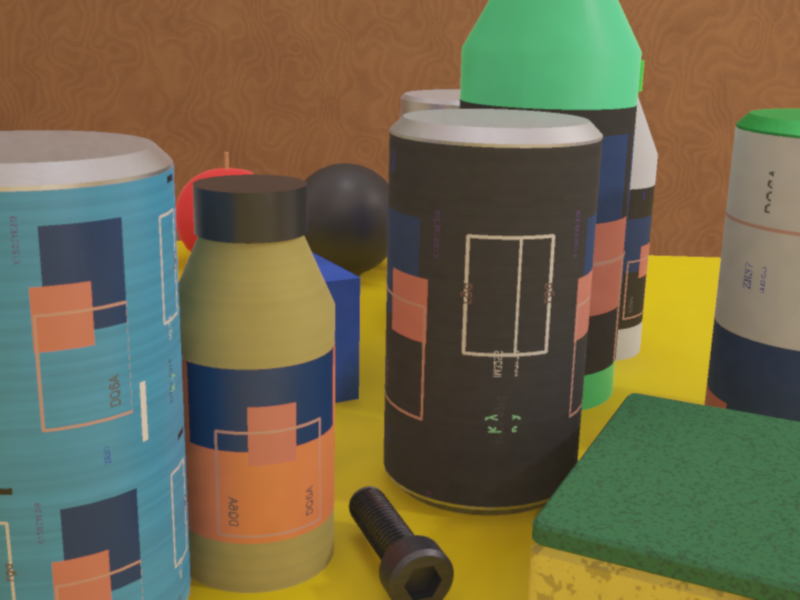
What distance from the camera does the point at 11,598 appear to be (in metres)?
0.23

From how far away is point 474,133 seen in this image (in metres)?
0.29

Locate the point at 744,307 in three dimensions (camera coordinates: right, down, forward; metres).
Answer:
(0.118, 0.003, 0.346)

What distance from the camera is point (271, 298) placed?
0.26m

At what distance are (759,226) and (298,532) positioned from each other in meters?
0.18

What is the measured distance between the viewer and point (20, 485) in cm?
21.8

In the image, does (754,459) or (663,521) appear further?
(754,459)

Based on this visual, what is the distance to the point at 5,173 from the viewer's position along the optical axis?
7.94 inches

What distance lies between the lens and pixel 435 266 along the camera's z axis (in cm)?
29.8

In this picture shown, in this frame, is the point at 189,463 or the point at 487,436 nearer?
the point at 189,463

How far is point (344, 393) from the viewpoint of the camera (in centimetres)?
40.9

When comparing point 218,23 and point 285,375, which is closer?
point 285,375

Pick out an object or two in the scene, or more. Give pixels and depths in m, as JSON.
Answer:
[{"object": "bolt", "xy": [401, 550], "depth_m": 0.264}, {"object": "ball", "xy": [348, 216], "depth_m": 0.565}]

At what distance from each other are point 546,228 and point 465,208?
2.5 centimetres

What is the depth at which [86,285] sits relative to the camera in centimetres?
21.2

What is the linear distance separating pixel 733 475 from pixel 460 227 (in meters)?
0.10

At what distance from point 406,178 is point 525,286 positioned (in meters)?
0.05

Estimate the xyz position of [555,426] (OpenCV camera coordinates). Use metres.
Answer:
(0.049, 0.040, 0.314)
